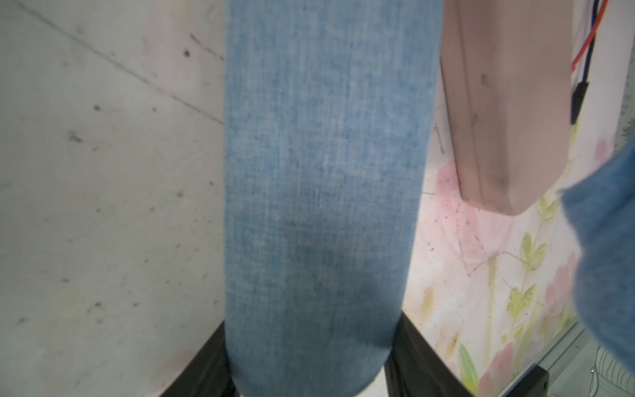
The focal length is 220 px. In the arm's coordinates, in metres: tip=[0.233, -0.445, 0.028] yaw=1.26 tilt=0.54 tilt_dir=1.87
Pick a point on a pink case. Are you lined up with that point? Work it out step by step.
Pink case: at (505, 103)
Spot straight below the gripper: (302, 303)
Error right in the picture ≈ 0.089 m
Error up in the picture ≈ 0.087 m
Picture right, in the arm's axes = (cos(yaw), sin(yaw)) = (cos(1.26), sin(1.26)) = (0.306, 0.952)
Picture up, in the arm's axes = (-sin(yaw), cos(yaw)) = (-0.952, 0.306)
Move = error right × picture right + error up × picture up = 0.089 × (0.306, 0.952) + 0.087 × (-0.952, 0.306) = (-0.056, 0.111) m
New position = tip + move = (0.233, -0.445) + (-0.056, 0.111) = (0.177, -0.334) m
Length of the move = √((-0.056)² + 0.111²) = 0.124 m
Lined up (within 0.02 m)? 0.124 ≥ 0.02, so no
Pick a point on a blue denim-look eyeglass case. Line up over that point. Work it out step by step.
Blue denim-look eyeglass case: at (319, 192)
Spot straight below the gripper: (302, 303)
Error right in the picture ≈ -0.012 m (measured parallel to the ground, though from here the point appears right of the landing spot)
Error up in the picture ≈ 0.057 m
Picture right, in the arm's axes = (cos(yaw), sin(yaw)) = (cos(1.26), sin(1.26)) = (0.306, 0.952)
Picture up, in the arm's axes = (-sin(yaw), cos(yaw)) = (-0.952, 0.306)
Move = error right × picture right + error up × picture up = -0.012 × (0.306, 0.952) + 0.057 × (-0.952, 0.306) = (-0.058, 0.006) m
New position = tip + move = (0.233, -0.445) + (-0.058, 0.006) = (0.175, -0.439) m
Length of the move = √((-0.058)² + 0.006²) = 0.058 m
Lined up to begin with (within 0.02 m)? 0.058 ≥ 0.02, so no
